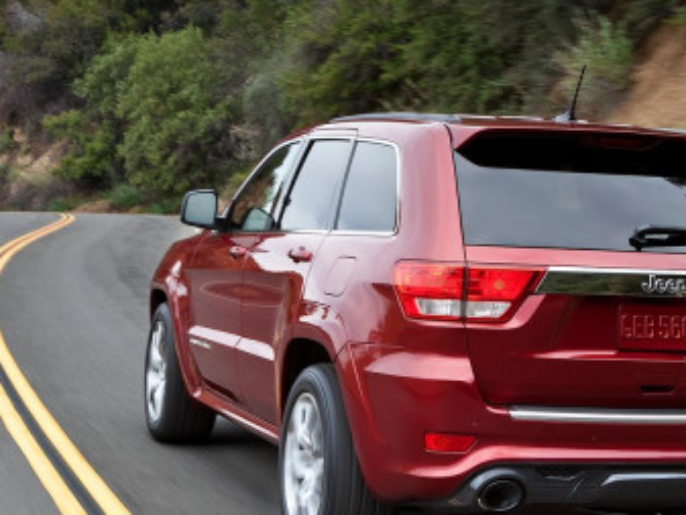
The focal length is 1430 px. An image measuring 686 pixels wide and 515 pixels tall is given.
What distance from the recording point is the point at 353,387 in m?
5.32

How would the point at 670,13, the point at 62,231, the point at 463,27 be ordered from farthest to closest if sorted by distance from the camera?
the point at 62,231 > the point at 463,27 > the point at 670,13

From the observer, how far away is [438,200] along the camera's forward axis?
206 inches

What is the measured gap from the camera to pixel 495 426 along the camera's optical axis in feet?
16.3

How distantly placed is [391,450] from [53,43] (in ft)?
214

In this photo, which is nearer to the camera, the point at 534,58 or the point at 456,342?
the point at 456,342

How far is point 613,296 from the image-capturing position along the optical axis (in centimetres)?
503

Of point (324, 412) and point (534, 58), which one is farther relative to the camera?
point (534, 58)

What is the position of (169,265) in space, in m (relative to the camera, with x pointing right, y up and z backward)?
(-1.00, -0.05, -8.40)

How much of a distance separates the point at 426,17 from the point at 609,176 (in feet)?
61.6

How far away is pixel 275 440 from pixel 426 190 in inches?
62.2

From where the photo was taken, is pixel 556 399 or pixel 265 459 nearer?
pixel 556 399

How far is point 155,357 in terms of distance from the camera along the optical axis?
8.54 m

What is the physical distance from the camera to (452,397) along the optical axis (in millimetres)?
4982

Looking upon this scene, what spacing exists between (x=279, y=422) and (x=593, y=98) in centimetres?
1279

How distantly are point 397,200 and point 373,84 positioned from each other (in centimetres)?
2249

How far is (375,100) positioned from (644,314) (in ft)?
75.0

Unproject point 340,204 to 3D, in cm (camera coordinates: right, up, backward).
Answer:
(-1, 22, -601)

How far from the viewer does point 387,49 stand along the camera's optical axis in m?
27.3

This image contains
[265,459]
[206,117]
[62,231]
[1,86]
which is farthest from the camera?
[1,86]

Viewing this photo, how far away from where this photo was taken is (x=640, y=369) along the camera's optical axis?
5.03 m

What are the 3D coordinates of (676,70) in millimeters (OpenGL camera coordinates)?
(3989, 2241, -16958)

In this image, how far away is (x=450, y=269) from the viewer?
16.6ft
